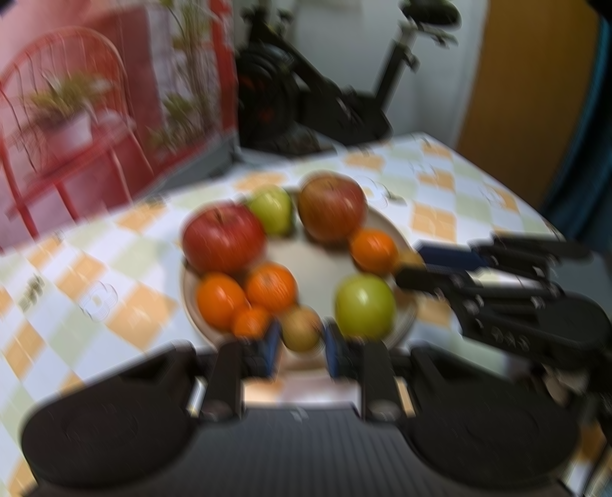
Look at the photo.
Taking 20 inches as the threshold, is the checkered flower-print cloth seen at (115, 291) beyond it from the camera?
nope
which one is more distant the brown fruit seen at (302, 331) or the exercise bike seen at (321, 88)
The farther one is the exercise bike.
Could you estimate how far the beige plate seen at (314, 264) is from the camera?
It's roughly 10 inches from the lens.
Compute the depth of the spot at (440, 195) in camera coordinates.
13 inches from the camera.
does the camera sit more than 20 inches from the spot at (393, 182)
nope
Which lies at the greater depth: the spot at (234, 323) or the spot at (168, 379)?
The spot at (234, 323) is further.
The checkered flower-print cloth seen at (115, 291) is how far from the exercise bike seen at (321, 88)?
I get 39 inches.
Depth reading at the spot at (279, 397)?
It's roughly 7 inches from the lens.
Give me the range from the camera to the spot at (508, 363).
I'd estimate 7 inches.
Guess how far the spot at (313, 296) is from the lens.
It's roughly 9 inches from the lens.
